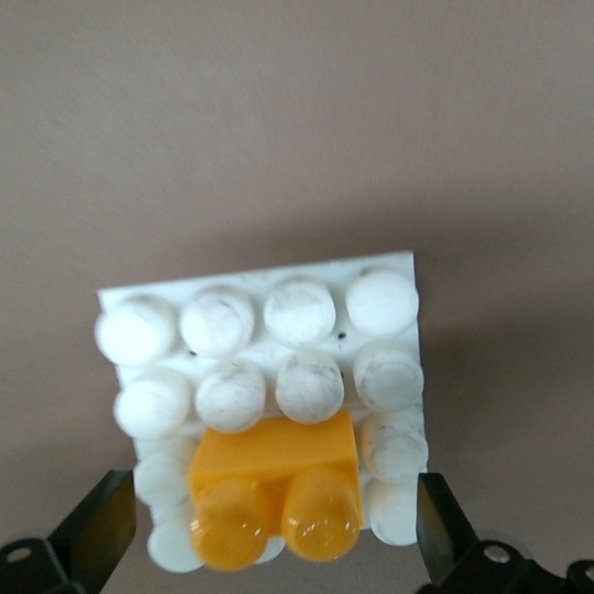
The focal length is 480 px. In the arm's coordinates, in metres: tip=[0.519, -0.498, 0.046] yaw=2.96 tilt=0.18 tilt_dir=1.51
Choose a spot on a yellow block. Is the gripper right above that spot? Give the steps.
Yellow block: pixel (275, 490)
Going straight down, the gripper lands at: (278, 483)
Gap right in the image ≈ 0.000 m
Gap up in the image ≈ 0.006 m
Image right, in the arm's axes = (cos(yaw), sin(yaw)) = (cos(2.96), sin(2.96)) = (-0.984, 0.181)
Image up, in the arm's axes = (-sin(yaw), cos(yaw)) = (-0.181, -0.984)
Move = gap right * image right + gap up * image up = 0.000 * (-0.984, 0.181) + 0.006 * (-0.181, -0.984) = (-0.001, -0.006) m
Goal = tip + move = (0.519, -0.498) + (-0.001, -0.006) = (0.518, -0.504) m
Length of the move = sqrt((-0.001)^2 + (-0.006)^2) = 0.006 m
Lined up (within 0.02 m)? 0.006 < 0.02, so yes
